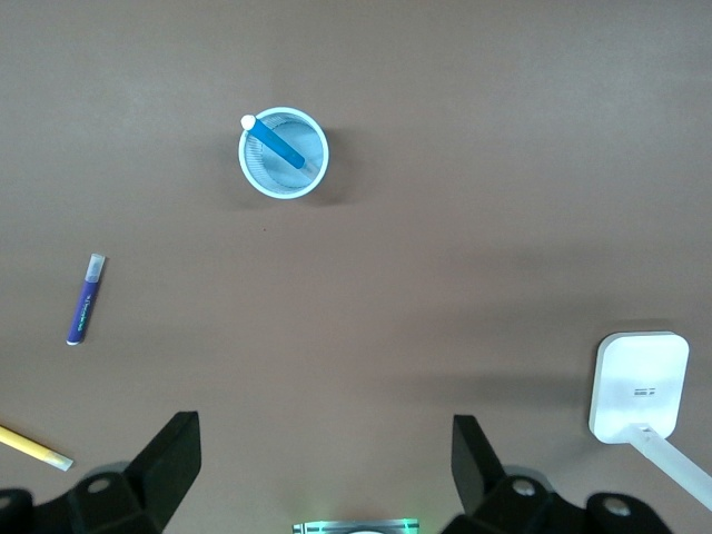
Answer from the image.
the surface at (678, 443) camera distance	637 mm
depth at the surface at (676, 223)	557 mm
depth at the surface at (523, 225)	554 mm
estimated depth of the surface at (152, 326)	580 mm
